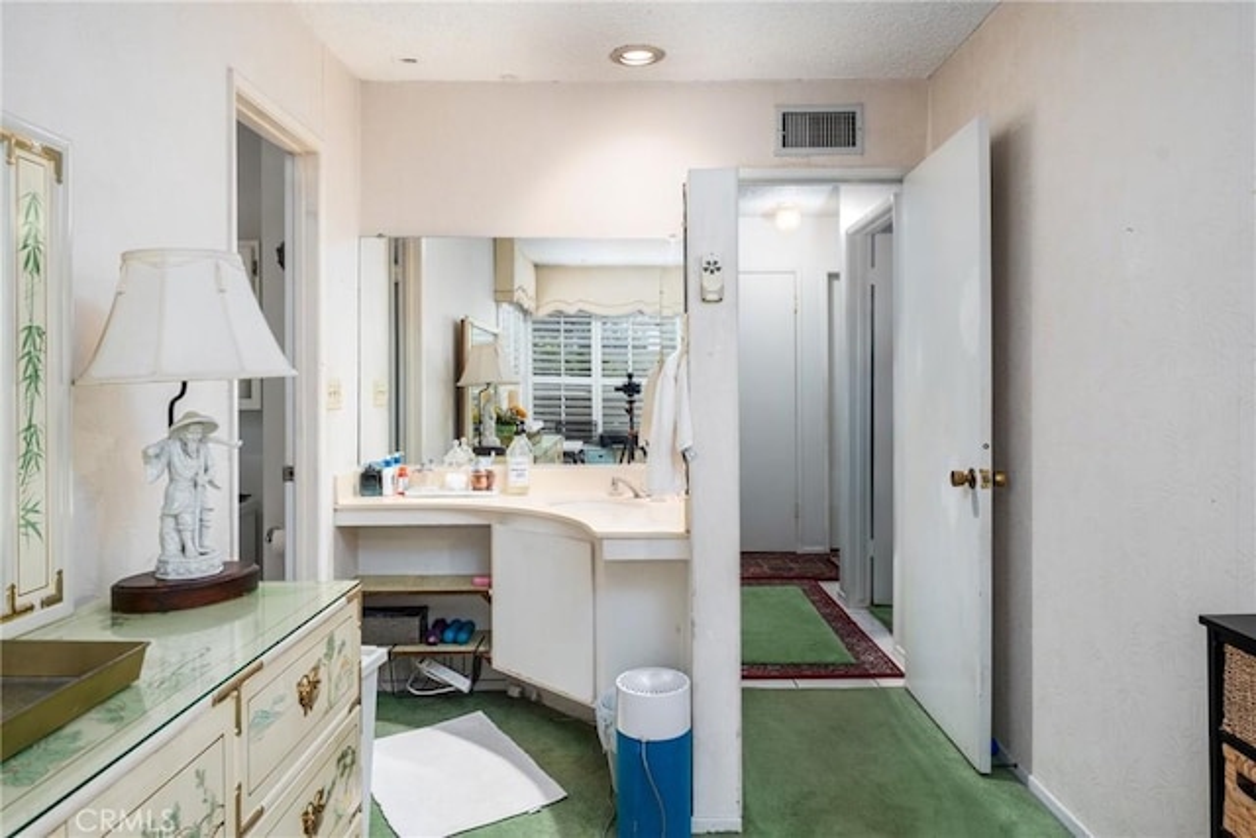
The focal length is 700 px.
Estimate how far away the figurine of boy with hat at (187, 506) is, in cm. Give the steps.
Opposite edges: (184, 413), (185, 579)
Physical size ~ 32.8 cm
Size in pixels = sqrt((185 - 184)**2 + (579 - 413)**2) = 166 px
Depth = focal length * physical size / size in pixels = 700 * 32.8 / 166 = 138.3 cm
